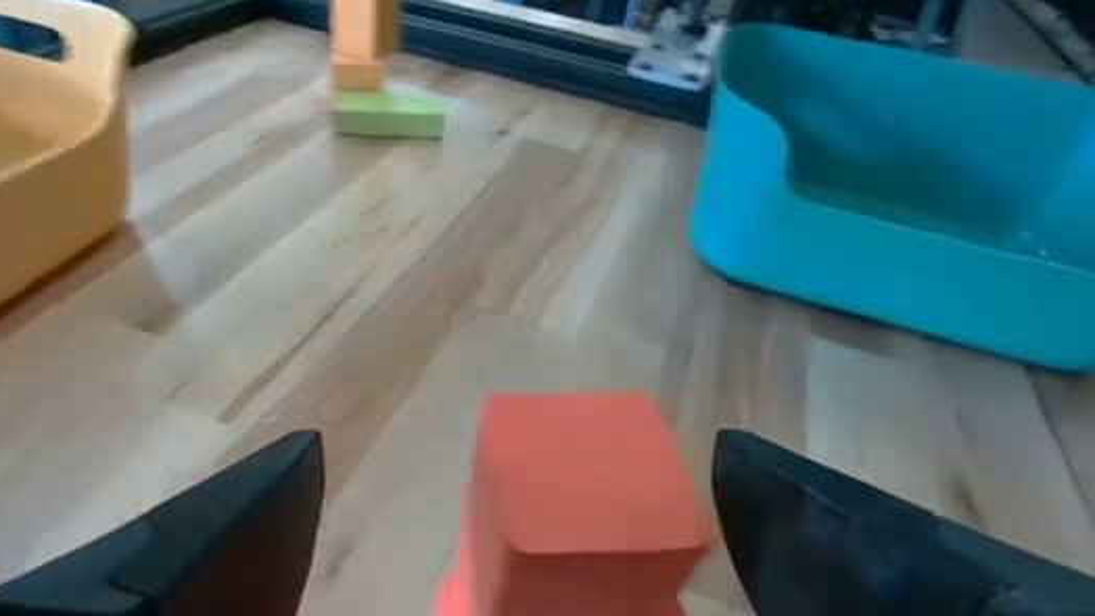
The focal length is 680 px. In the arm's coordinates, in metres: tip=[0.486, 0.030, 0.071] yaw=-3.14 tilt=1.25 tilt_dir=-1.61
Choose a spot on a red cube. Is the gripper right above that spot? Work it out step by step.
Red cube: at (586, 489)
Spot straight below the gripper: (526, 463)
Error right in the image ≈ 0.006 m
Error up in the image ≈ -0.012 m
Image right, in the arm's axes = (cos(yaw), sin(yaw)) = (cos(-3.14), sin(-3.14)) = (-1.000, -0.002)
Image up, in the arm's axes = (-sin(yaw), cos(yaw)) = (0.002, -1.000)
Move = error right * image right + error up * image up = 0.006 * (-1.000, -0.002) + (-0.012) * (0.002, -1.000) = (-0.006, 0.012) m
Goal = tip + move = (0.486, 0.030) + (-0.006, 0.012) = (0.480, 0.042) m
Length of the move = sqrt((-0.006)^2 + 0.012^2) = 0.013 m
Lined up (within 0.02 m)? 0.013 < 0.02, so yes
